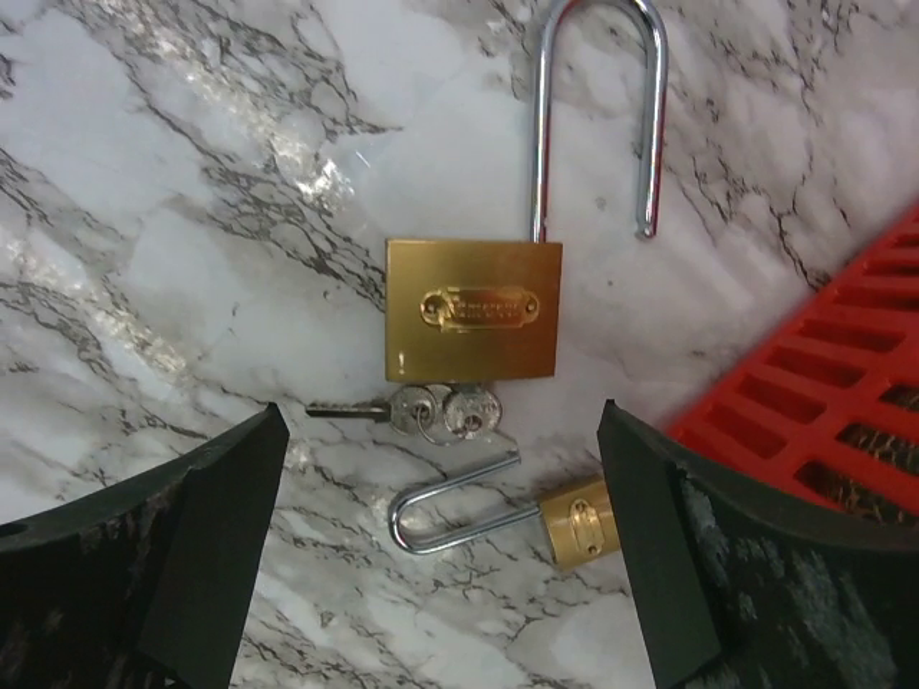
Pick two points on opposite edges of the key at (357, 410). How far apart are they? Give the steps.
Real span ≈ 4.3 cm
Edges: (306, 410), (435, 410)
Span in the image = 435 - 306 = 129 px
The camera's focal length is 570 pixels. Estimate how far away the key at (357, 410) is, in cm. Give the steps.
Depth = focal length · real span / span in the image = 570 · 4.3 / 129 = 19.0 cm
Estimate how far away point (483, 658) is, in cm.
22.3
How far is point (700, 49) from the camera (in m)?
0.19
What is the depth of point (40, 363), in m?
0.17
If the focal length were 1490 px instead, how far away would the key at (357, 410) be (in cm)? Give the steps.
Depth = focal length · real span / span in the image = 1490 · 4.3 / 129 = 49.7 cm
